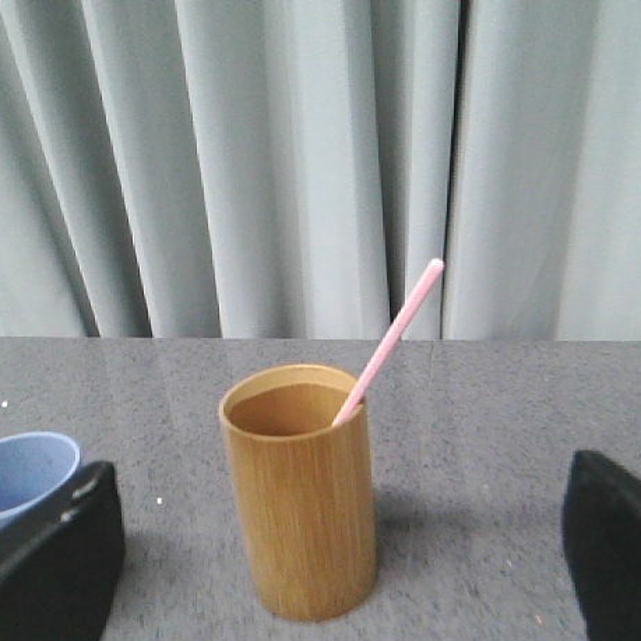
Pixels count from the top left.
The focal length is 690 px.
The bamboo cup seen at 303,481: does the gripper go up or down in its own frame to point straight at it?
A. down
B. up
A.
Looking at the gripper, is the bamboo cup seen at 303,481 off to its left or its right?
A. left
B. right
A.
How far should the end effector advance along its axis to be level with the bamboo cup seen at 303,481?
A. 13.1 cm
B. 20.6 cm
B.
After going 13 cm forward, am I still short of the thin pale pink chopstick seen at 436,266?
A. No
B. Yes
B.
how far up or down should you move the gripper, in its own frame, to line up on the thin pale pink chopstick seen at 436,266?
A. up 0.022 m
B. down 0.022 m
B.
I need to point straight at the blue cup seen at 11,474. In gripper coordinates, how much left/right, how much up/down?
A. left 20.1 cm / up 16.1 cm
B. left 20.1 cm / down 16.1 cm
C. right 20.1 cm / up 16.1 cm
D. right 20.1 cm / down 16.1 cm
B.
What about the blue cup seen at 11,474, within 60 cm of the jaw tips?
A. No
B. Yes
B.
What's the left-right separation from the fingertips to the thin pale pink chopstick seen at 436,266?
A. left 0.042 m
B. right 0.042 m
B.
